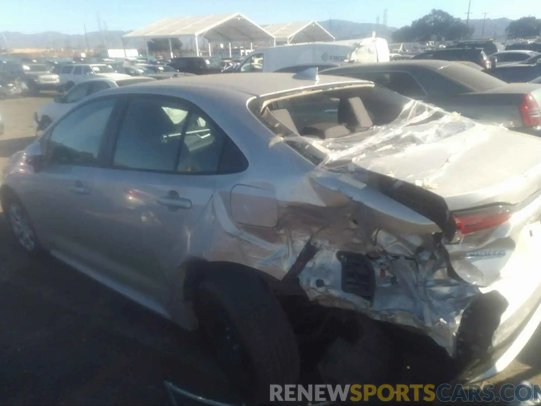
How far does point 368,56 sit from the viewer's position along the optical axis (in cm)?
1279

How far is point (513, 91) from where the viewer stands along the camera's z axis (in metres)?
6.12

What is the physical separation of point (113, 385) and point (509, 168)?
8.49ft

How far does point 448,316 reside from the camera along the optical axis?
6.76 feet

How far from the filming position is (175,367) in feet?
10.5

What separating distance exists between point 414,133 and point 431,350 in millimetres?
1334

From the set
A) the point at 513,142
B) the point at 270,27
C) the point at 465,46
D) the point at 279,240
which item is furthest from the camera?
the point at 270,27

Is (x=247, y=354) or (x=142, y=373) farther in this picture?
(x=142, y=373)

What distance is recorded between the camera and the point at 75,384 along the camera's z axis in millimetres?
3083

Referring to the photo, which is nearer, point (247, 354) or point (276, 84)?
point (247, 354)

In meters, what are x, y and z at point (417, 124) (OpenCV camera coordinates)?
(0.98, -0.52, 3.26)

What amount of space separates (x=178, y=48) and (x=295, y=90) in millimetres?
41227

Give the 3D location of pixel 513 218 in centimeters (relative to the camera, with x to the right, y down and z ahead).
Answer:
(113, 7, 228)

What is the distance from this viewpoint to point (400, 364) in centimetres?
246

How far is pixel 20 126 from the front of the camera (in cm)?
1436

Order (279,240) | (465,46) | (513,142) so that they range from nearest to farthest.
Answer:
(279,240), (513,142), (465,46)

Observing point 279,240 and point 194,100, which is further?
point 194,100

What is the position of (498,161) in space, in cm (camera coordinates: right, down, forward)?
(118, -22, 254)

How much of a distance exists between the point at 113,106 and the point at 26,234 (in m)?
1.93

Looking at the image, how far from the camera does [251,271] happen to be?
2650 mm

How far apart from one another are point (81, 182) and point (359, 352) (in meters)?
2.36

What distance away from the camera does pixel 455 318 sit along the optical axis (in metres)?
2.06

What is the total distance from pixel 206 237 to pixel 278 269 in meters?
0.50
